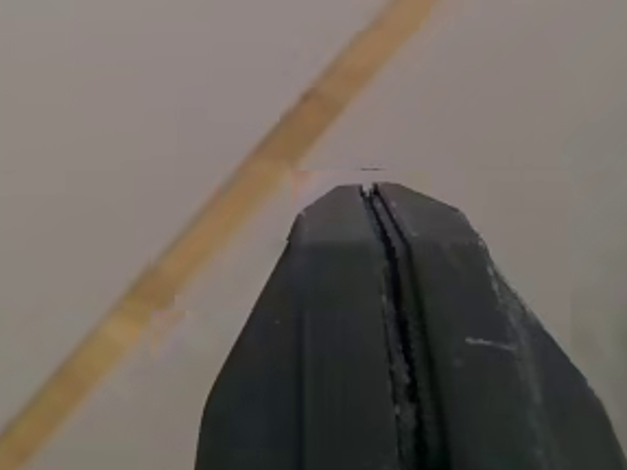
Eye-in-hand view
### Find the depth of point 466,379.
64 mm

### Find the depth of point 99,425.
209 mm

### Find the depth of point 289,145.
256 mm

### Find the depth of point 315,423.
62 mm

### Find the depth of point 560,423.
65 mm

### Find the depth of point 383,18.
282 mm

